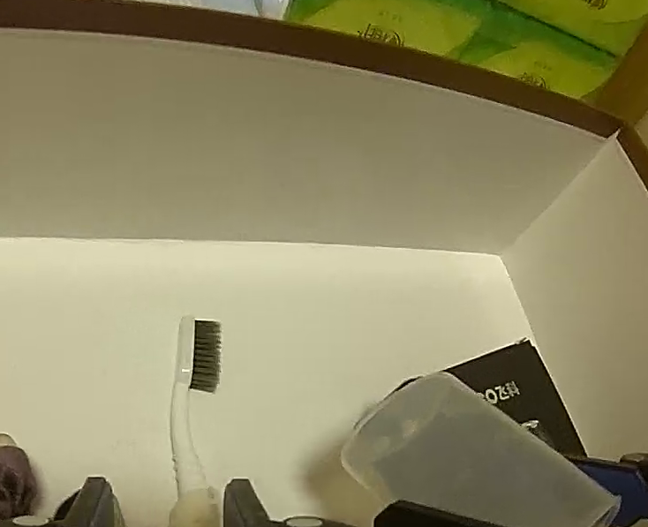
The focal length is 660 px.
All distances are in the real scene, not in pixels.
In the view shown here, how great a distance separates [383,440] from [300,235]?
13.9 cm

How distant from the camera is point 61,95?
200 mm

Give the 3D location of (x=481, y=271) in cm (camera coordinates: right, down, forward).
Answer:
(9.0, 0.3, 36.7)

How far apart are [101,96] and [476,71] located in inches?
5.72

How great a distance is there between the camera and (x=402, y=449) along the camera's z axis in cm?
18.6

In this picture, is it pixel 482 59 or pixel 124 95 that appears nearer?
pixel 124 95

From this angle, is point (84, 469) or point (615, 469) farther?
point (84, 469)

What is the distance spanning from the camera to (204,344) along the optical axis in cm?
25.3

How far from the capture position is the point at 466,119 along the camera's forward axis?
10.67 inches

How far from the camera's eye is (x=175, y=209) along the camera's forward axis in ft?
0.88

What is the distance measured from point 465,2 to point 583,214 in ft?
0.55

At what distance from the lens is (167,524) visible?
21.2 centimetres

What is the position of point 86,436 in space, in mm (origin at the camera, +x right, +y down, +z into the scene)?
(-83, 61, 217)

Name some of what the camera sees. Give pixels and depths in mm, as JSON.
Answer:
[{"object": "toothbrush", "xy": [181, 426], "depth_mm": 235}, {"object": "white box", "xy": [178, 141], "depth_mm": 235}]

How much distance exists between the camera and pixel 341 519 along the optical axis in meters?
0.24

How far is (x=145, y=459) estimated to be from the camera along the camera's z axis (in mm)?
222

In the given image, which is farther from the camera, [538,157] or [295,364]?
[538,157]

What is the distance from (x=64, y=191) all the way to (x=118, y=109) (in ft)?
0.15
